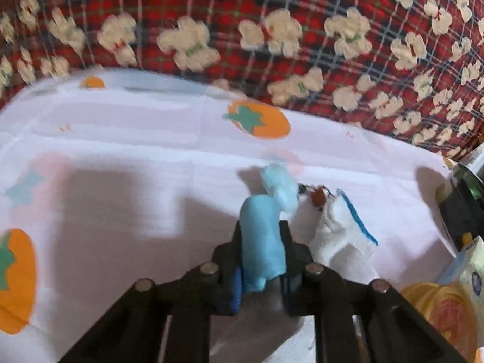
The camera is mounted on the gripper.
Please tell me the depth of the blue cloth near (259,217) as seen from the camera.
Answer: 8.3 centimeters
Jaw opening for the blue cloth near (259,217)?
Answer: 1.6 centimeters
